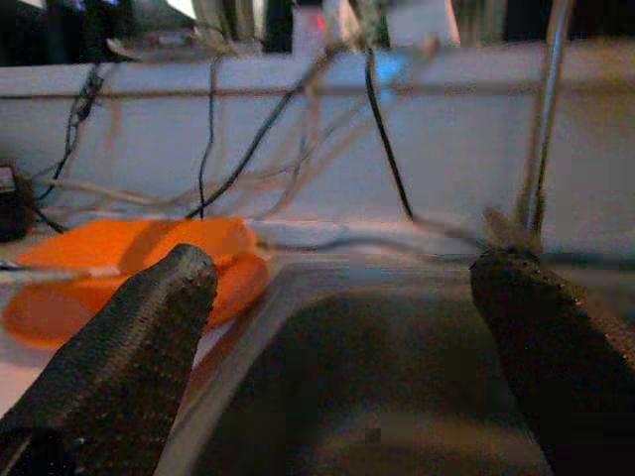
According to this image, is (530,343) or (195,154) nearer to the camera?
(530,343)

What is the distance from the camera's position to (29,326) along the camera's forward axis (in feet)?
0.999

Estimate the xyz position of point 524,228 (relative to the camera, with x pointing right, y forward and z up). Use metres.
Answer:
(0.217, 0.418, 0.004)

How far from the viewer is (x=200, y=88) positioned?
488mm

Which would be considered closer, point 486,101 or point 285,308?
point 285,308

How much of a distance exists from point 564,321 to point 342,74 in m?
0.419

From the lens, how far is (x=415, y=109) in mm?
445

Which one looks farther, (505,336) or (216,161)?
(216,161)

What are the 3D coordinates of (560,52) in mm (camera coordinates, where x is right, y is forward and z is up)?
(220, 360, 164)

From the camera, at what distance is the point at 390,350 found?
0.425 m

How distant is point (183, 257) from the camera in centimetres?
8.9

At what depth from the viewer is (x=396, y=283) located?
0.428m

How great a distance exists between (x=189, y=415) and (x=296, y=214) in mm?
324

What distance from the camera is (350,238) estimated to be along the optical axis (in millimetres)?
507

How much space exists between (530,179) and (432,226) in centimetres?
11.7

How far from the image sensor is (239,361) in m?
0.286

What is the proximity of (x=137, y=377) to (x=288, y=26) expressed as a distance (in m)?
0.531

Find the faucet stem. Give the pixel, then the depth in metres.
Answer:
[540, 128], 0.389 metres
